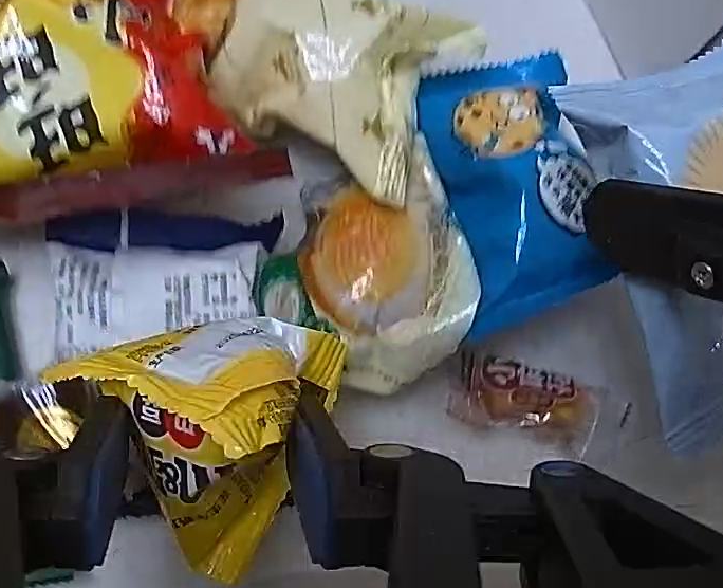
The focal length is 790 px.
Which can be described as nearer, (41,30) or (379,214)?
(41,30)

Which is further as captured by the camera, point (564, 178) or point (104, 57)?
point (564, 178)

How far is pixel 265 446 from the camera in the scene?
5.22 inches

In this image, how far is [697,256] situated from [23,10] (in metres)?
0.152

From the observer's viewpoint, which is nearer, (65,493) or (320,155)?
(65,493)

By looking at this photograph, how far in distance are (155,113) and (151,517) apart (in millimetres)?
109

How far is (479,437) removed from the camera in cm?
22.6

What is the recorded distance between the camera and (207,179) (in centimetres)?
17.9

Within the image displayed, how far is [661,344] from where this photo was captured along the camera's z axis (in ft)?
0.527

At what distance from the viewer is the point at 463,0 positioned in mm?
264

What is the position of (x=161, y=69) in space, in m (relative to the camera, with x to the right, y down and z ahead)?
(-0.043, -0.050, 0.166)

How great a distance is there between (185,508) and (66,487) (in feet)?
0.152

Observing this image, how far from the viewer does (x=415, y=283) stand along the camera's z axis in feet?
0.651

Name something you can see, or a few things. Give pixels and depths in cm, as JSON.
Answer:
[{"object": "yellow pack", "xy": [215, 410], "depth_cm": 13.0}]

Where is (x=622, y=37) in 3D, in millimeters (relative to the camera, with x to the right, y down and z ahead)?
(96, -87, 261)

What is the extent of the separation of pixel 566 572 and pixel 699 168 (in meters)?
0.103

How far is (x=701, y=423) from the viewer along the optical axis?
158mm

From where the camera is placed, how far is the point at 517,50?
0.264 m
